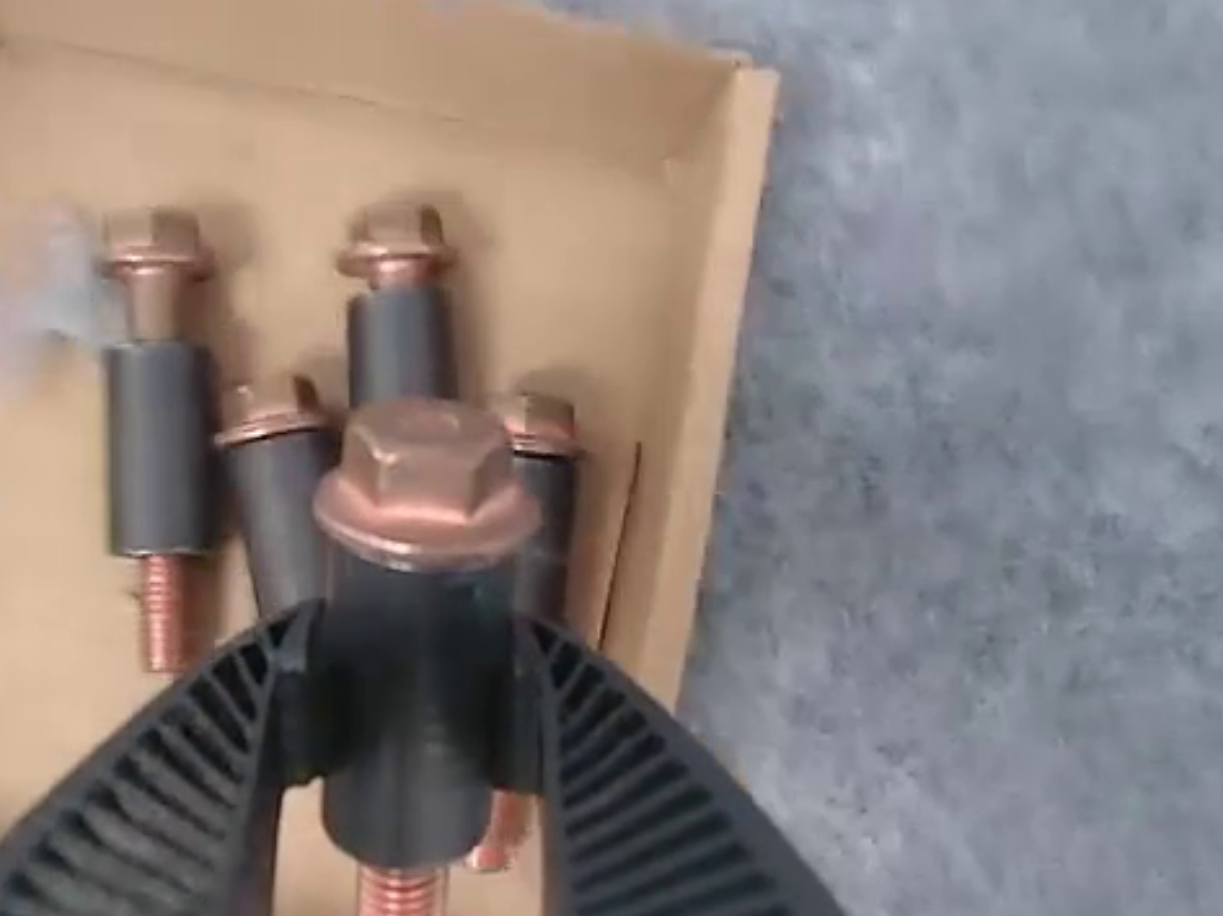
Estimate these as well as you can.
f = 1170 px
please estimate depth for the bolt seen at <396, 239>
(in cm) 22.1 cm
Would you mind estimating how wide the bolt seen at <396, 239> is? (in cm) 1.9 cm
